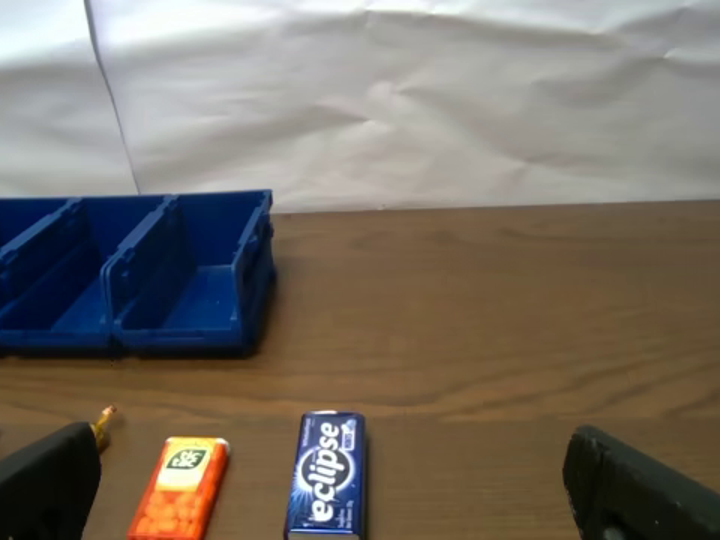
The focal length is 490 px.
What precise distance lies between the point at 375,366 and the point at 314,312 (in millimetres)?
89

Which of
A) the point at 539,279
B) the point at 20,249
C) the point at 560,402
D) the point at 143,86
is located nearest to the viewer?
the point at 560,402

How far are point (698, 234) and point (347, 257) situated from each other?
0.374 metres

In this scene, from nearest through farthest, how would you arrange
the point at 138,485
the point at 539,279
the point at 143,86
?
the point at 138,485 → the point at 539,279 → the point at 143,86

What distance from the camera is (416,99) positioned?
54.0cm

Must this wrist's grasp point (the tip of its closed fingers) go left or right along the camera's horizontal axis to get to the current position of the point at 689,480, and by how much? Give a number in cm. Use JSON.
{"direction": "right", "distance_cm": 5.4}

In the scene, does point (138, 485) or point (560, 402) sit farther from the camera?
point (560, 402)

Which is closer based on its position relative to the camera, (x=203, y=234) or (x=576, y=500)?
(x=576, y=500)

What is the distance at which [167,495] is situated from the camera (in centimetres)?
25.7

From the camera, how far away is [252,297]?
0.384m

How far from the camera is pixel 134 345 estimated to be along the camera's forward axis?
1.188 feet

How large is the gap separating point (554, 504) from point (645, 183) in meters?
0.454

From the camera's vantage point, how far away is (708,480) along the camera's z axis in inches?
11.04

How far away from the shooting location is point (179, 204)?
1.510 feet

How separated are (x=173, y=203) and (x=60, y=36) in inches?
9.72

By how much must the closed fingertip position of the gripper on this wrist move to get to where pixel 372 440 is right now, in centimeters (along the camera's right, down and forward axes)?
(1.2, 7.6, 21.0)

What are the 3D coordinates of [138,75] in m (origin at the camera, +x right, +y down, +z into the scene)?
(-0.244, -0.214, 0.529)

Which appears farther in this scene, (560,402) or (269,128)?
(269,128)

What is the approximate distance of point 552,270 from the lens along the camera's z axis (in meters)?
0.481

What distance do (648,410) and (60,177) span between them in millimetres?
655

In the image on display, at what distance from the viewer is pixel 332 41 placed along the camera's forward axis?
0.510 metres

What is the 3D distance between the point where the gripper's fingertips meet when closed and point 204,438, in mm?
222

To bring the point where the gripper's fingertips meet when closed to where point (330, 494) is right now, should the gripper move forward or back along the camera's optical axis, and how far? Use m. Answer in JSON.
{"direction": "forward", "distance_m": 0.148}

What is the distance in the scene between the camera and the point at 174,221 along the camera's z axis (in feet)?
1.468

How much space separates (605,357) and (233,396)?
27.4 cm

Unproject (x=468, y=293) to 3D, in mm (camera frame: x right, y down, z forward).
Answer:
(98, 21, 451)

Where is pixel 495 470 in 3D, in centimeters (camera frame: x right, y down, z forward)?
(7.9, 11.7, 28.8)
